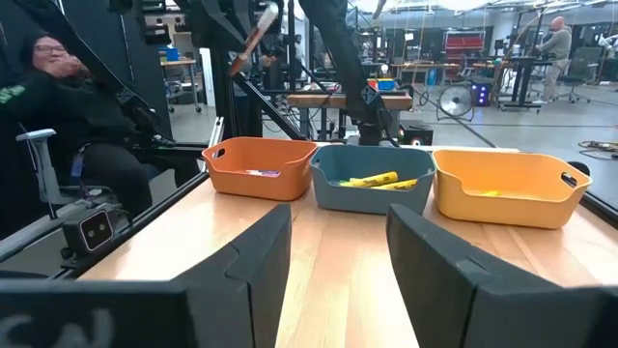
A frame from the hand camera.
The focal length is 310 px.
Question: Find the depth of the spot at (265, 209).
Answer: I'd estimate 0.544m.

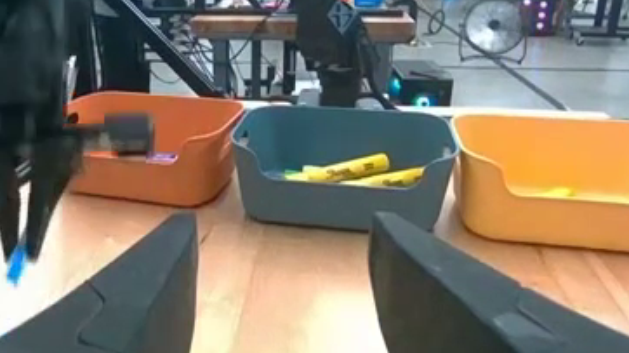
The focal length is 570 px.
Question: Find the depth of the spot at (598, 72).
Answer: I'd estimate 3.742m.

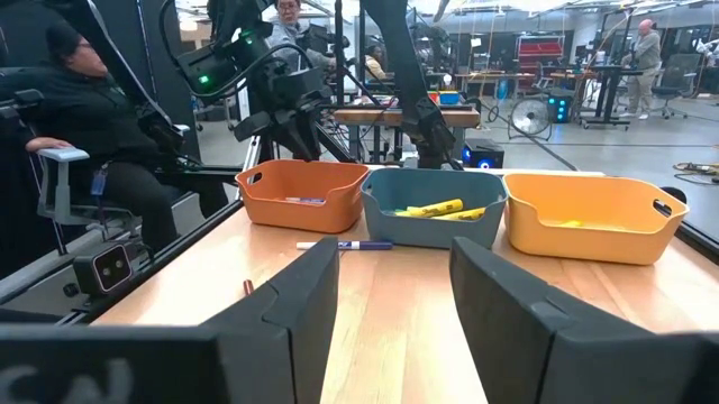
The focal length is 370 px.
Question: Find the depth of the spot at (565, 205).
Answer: I'd estimate 0.586m.

